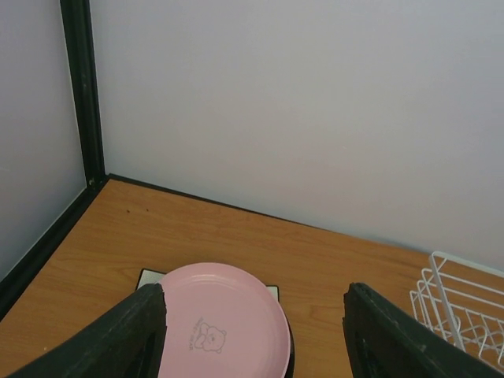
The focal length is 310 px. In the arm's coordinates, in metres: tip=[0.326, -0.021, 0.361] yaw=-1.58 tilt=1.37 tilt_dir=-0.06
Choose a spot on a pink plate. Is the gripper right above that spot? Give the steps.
Pink plate: at (228, 330)
Spot straight below the gripper: below the image
Gap right in the image ≈ 0.041 m
Gap up in the image ≈ 0.160 m
Image right, in the arm's axes = (cos(yaw), sin(yaw)) = (cos(-1.58), sin(-1.58)) = (-0.009, -1.000)
Image up, in the arm's axes = (-sin(yaw), cos(yaw)) = (1.000, -0.009)
Move = gap right * image right + gap up * image up = 0.041 * (-0.009, -1.000) + 0.160 * (1.000, -0.009) = (0.160, -0.042) m
Target = tip + move = (0.326, -0.021) + (0.160, -0.042) = (0.486, -0.063) m
Distance to move = sqrt(0.160^2 + (-0.042)^2) = 0.165 m
Lined up (within 0.02 m)? 0.165 >= 0.02, so no
